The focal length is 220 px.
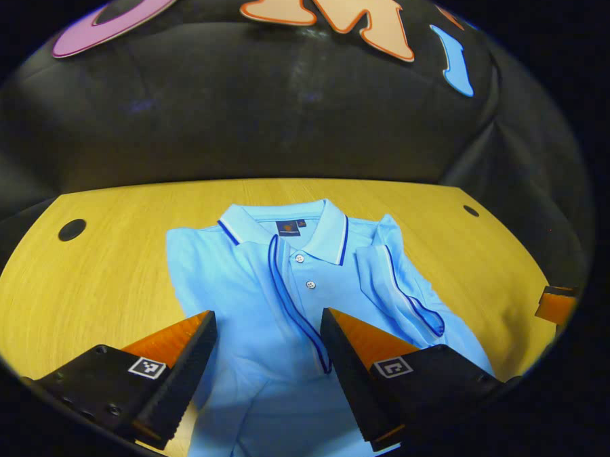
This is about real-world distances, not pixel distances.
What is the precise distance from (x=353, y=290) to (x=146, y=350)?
0.576 ft

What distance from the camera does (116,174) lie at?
0.839 ft

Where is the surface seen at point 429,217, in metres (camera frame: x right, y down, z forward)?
(0.237, -0.022, 0.362)

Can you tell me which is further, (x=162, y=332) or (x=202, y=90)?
(x=202, y=90)

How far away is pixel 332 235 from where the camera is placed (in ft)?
0.831

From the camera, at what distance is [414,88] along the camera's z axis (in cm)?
29.8

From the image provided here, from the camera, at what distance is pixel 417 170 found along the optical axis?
1.537ft

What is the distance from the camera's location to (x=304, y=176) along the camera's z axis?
0.393 m

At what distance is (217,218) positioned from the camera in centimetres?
26.2

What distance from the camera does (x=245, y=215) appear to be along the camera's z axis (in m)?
0.255

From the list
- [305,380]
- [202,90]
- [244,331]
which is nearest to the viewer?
[305,380]

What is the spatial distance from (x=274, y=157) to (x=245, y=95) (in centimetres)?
13.1

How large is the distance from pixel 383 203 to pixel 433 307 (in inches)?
9.16

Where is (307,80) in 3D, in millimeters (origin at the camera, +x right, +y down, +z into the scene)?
(15, -251, 254)

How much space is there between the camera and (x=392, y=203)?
1.235ft

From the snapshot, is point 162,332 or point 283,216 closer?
point 162,332

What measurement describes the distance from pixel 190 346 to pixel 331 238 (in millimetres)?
193

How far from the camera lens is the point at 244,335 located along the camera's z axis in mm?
138

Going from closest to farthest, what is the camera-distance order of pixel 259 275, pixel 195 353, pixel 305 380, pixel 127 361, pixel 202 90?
pixel 127 361
pixel 195 353
pixel 305 380
pixel 259 275
pixel 202 90

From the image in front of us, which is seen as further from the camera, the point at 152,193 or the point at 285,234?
the point at 152,193

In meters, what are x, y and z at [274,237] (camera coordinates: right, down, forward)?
(-0.032, 0.010, 0.224)

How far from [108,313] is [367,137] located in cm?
47.3

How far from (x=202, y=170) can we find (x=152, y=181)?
0.316 ft
